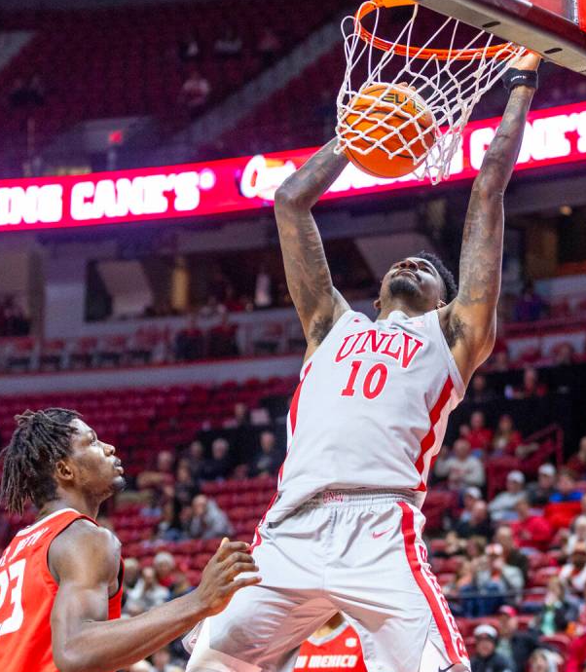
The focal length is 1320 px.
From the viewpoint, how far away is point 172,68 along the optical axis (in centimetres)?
2355

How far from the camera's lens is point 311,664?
5.72m

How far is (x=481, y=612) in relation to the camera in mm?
10819

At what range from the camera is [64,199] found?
62.2ft

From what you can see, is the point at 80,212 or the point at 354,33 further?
the point at 80,212

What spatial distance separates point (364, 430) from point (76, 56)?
21336 mm

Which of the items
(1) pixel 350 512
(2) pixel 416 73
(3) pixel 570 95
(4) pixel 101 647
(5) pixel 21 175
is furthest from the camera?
(5) pixel 21 175

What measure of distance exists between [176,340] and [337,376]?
56.1 feet

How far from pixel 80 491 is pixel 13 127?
20.3 meters

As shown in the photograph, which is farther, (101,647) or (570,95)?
(570,95)

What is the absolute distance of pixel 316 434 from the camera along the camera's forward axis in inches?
163

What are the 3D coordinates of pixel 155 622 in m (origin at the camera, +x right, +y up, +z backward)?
(-0.34, -0.72, -3.29)

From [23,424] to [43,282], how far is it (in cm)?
2000

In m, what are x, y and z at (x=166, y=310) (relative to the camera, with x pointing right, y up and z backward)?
(-2.18, 0.45, -22.76)

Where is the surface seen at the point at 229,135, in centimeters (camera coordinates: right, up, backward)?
(-99, 309, -2042)

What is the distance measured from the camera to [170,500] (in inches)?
605

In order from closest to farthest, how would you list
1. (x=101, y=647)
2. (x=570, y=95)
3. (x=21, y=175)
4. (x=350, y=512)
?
(x=101, y=647)
(x=350, y=512)
(x=570, y=95)
(x=21, y=175)

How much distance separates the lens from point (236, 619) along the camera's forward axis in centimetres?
395

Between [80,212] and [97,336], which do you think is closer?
[80,212]

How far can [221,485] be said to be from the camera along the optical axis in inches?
633

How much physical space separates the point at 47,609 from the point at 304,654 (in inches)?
99.3

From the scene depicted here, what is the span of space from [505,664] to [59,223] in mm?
11446

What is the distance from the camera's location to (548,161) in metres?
15.4
